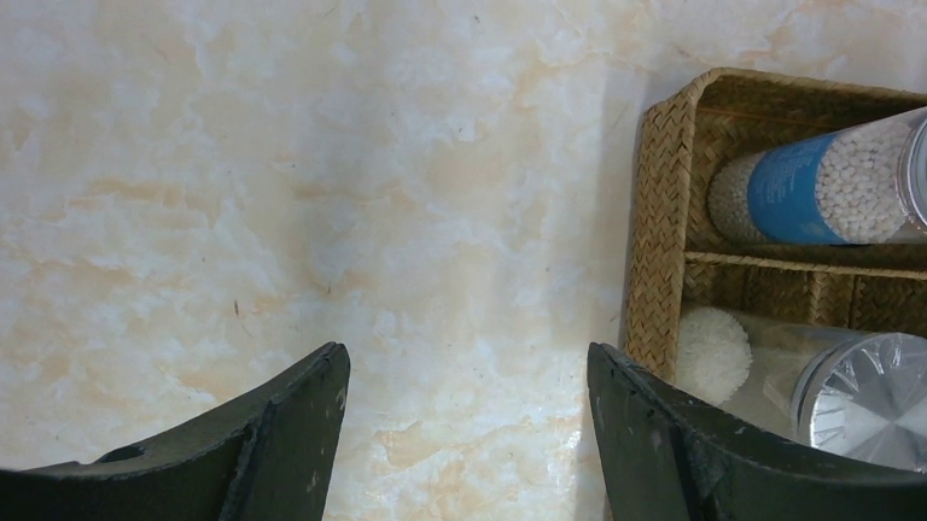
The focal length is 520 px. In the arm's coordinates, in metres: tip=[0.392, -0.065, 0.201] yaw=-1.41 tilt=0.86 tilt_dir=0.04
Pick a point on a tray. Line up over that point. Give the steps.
Tray: at (885, 288)
Spot straight below the gripper: (425, 316)
Gap right in the image ~ 0.296 m
Gap up in the image ~ 0.019 m
Image right, in the arm's axes = (cos(yaw), sin(yaw)) = (cos(-1.41), sin(-1.41)) = (0.160, -0.987)
Image up, in the arm's axes = (-sin(yaw), cos(yaw)) = (0.987, 0.160)
Move = gap right * image right + gap up * image up = 0.296 * (0.160, -0.987) + 0.019 * (0.987, 0.160) = (0.066, -0.289) m
New position = tip + move = (0.392, -0.065) + (0.066, -0.289) = (0.458, -0.354) m
Length of the move = sqrt(0.066**2 + (-0.289)**2) = 0.296 m
Lined up to begin with (within 0.02 m)? 0.296 >= 0.02, so no
